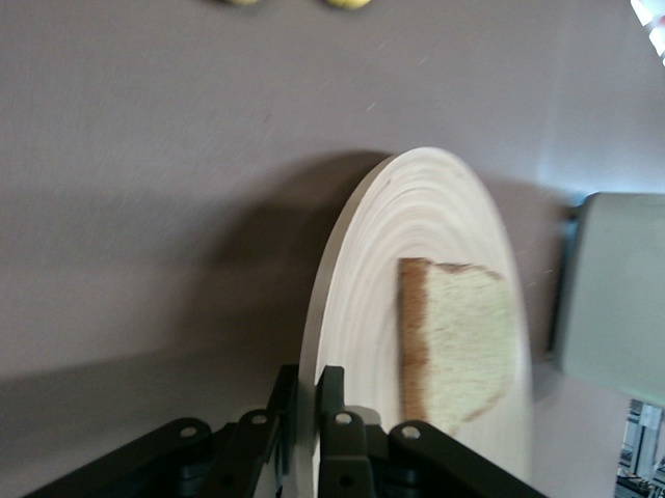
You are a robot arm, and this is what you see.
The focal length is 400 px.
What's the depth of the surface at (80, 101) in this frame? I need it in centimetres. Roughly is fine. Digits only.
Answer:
14
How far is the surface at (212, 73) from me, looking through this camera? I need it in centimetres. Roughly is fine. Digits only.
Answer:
17
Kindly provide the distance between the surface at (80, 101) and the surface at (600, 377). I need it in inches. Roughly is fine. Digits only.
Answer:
21
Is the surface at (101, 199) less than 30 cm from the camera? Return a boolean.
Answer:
true
